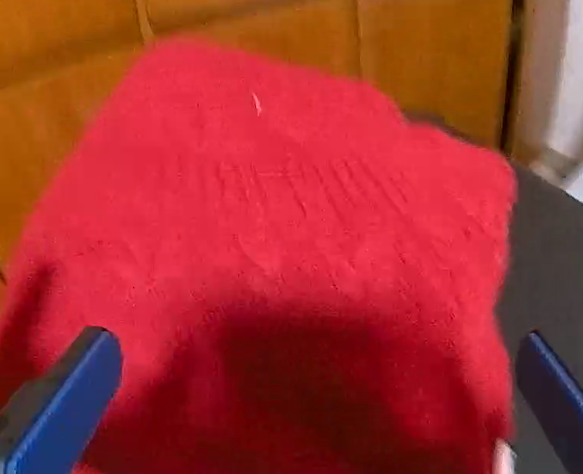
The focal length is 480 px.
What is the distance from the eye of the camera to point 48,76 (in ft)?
2.186

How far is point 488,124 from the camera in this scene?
1157 mm

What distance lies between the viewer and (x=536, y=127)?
1308 mm

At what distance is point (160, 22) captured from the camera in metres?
0.705

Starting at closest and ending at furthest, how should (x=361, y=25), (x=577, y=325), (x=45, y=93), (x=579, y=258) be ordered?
(x=577, y=325), (x=579, y=258), (x=45, y=93), (x=361, y=25)

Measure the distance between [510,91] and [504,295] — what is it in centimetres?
89.8

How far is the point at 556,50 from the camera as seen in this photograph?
3.913 feet

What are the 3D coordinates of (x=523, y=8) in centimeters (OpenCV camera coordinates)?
(58.0, -56.1, 98.4)

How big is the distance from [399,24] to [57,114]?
0.677 meters

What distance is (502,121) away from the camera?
1.176 m

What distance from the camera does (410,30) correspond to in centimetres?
89.8

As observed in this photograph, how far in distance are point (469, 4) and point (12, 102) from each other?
95.3 centimetres

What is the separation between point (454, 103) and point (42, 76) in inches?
35.21

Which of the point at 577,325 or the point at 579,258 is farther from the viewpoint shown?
the point at 579,258

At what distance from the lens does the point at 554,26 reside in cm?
113.1

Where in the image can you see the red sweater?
(273, 281)

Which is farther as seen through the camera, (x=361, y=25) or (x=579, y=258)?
(x=361, y=25)

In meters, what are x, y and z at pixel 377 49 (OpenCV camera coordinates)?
(0.172, -0.375, 0.891)
